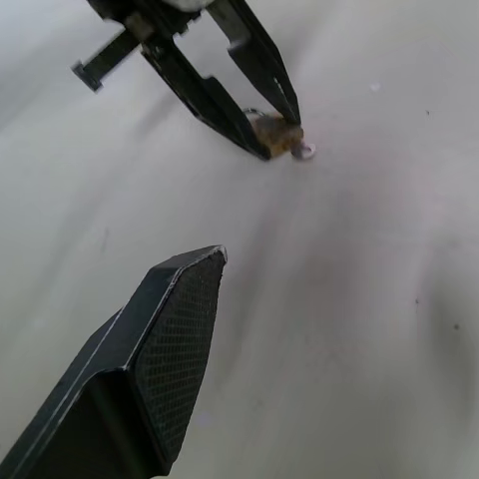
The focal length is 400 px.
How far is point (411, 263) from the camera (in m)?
0.147
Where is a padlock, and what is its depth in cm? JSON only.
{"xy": [275, 134], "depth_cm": 19.1}
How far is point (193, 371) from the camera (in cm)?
8.0
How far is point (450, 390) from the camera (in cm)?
11.9
